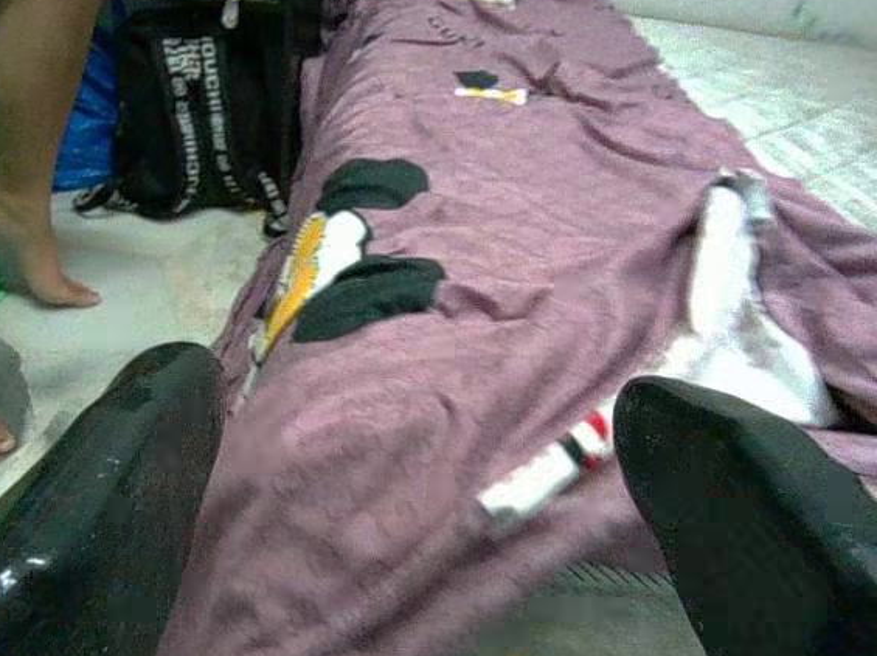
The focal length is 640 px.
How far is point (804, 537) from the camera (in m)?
0.060
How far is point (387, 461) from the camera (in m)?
0.252
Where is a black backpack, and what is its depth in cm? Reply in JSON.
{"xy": [196, 138], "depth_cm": 117.5}
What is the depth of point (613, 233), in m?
0.466
